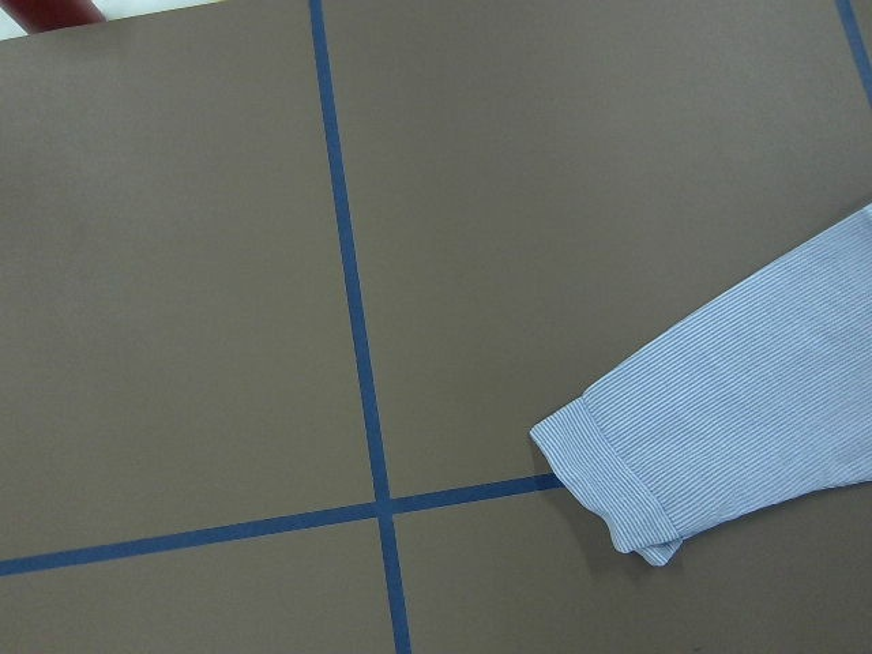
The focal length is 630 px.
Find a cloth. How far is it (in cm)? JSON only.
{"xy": [737, 414], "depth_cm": 42.4}
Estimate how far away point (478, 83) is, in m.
0.48
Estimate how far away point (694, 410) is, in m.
0.42
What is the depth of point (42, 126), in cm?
48.2
